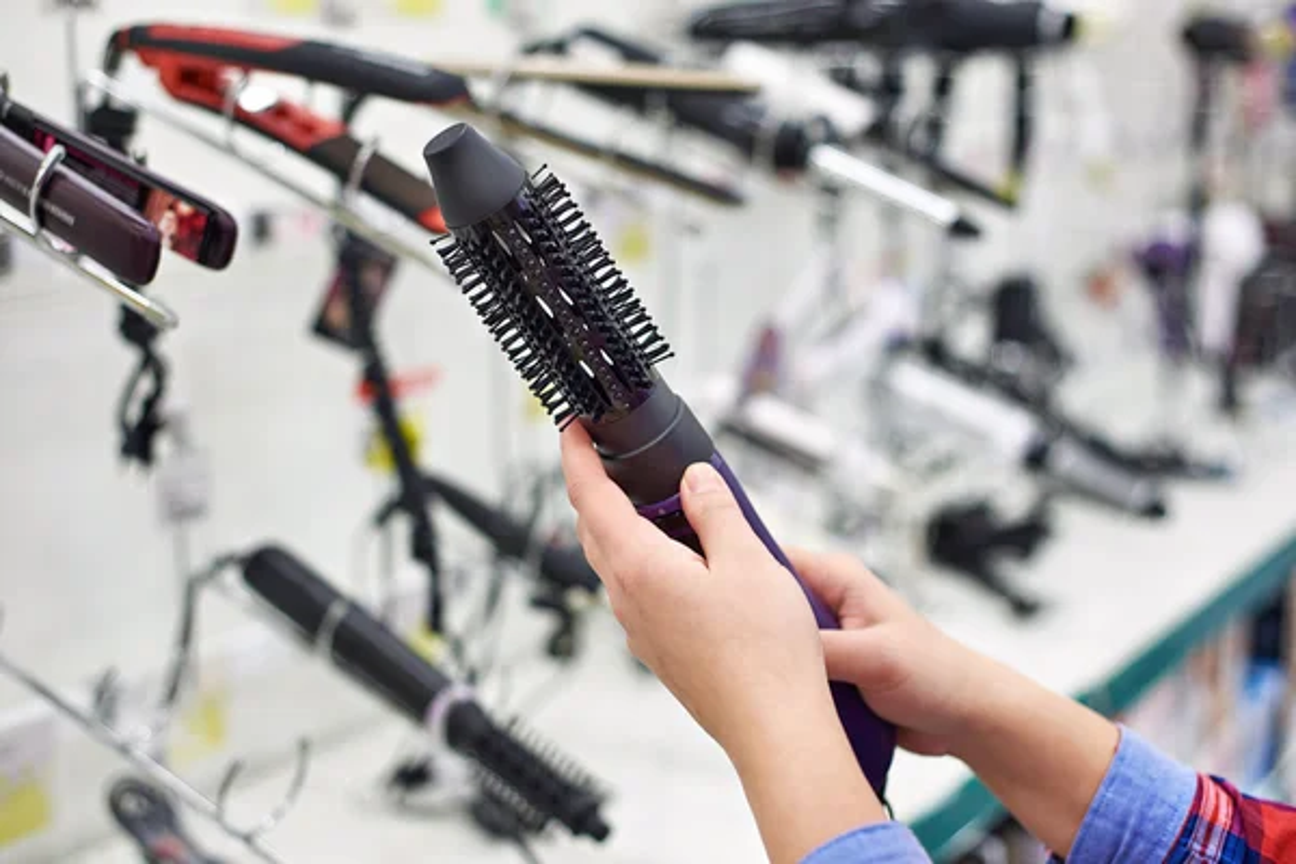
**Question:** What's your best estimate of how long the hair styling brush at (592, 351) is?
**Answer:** 34.7 centimetres

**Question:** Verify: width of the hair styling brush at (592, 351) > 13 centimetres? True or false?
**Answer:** false

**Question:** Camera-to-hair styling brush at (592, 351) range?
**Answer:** 80.9 centimetres

